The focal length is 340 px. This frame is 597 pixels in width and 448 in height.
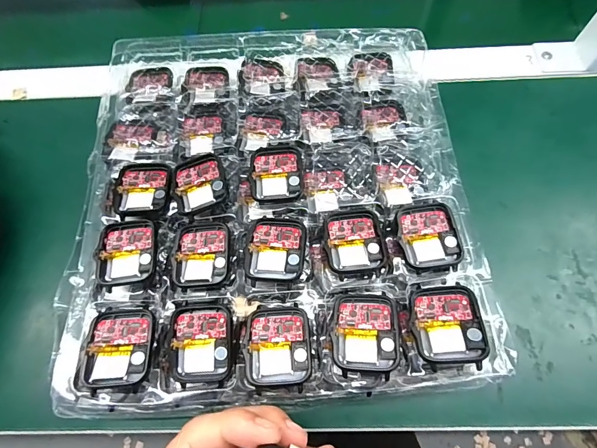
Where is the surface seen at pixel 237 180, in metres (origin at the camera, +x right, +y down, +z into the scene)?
(-0.045, -0.032, 0.253)

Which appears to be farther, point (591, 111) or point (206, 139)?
point (591, 111)

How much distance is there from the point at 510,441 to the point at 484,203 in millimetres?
852

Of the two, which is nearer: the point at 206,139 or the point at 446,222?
the point at 446,222

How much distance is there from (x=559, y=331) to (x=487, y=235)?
0.273ft

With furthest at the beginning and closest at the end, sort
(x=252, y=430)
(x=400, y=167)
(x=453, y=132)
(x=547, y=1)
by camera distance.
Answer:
(x=547, y=1) → (x=453, y=132) → (x=400, y=167) → (x=252, y=430)

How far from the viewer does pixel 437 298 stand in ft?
0.67

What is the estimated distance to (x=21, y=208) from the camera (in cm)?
29.9

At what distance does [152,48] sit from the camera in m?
0.30

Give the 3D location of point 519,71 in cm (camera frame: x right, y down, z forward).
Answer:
(21.8, -15.0, 33.8)

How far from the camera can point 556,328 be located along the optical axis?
9.85 inches

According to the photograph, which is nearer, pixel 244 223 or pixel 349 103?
pixel 244 223

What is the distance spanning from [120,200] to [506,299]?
29.6 centimetres

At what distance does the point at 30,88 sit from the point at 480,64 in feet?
1.51

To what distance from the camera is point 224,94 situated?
295 millimetres

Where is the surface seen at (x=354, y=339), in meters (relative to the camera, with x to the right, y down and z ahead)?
(0.032, 0.067, 0.201)

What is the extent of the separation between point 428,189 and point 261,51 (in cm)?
18.5

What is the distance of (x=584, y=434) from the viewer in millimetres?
844

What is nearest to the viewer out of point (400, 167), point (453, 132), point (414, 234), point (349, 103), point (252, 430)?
point (252, 430)

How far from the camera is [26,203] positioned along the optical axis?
30.5 cm

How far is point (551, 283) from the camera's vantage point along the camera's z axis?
0.26 meters

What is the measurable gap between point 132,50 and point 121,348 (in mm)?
244

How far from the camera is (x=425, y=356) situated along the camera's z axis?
192 mm
